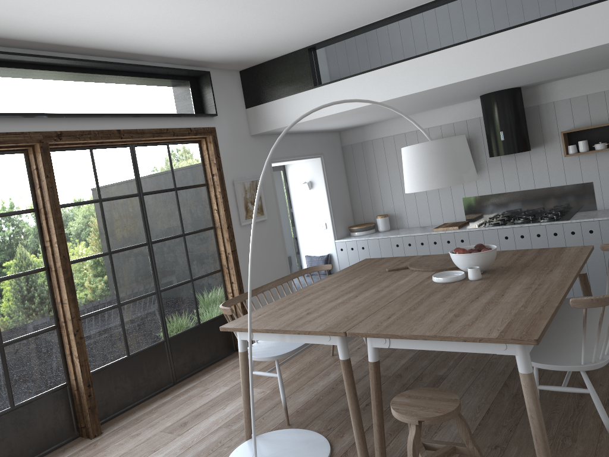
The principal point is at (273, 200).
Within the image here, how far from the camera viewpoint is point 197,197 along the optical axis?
5.11 metres

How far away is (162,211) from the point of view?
4744 mm

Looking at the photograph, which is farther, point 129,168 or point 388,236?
point 388,236

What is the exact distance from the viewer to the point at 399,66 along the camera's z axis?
4.54 metres

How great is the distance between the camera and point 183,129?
4.86m

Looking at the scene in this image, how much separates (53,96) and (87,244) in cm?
116

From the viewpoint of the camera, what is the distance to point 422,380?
382cm

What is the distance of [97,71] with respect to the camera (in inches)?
171

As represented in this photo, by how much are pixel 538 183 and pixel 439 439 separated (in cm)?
371

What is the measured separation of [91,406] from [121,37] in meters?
2.70

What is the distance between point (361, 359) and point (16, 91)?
3.43 meters

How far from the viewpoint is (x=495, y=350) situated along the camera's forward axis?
240 centimetres

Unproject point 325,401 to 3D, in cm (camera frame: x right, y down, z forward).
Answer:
(37, 144, 374)

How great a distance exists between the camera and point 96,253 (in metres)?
4.17

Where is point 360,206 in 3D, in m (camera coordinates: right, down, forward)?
(1.17, 0.08, 7.08)

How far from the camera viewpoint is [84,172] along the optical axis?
164 inches

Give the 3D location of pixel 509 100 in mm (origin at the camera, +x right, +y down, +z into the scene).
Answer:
(2445, -1032, 5455)

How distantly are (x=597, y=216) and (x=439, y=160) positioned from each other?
113 inches

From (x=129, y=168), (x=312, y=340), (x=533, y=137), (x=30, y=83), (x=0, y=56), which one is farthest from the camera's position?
(x=533, y=137)

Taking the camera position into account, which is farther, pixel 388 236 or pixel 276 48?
pixel 388 236

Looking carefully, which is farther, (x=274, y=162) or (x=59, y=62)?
(x=274, y=162)

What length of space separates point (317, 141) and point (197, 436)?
405 cm

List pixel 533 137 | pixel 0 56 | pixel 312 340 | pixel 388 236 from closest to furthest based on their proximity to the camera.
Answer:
pixel 312 340 < pixel 0 56 < pixel 533 137 < pixel 388 236
